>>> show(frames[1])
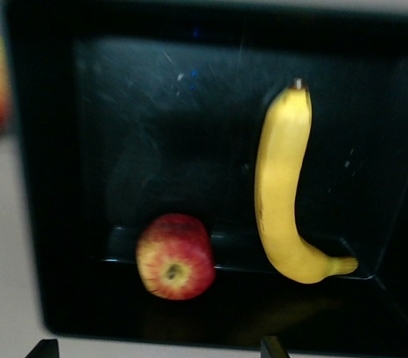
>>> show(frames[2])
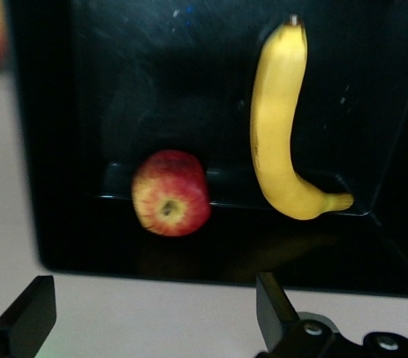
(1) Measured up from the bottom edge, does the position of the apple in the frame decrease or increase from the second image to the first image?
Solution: decrease
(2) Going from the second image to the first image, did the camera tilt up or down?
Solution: up
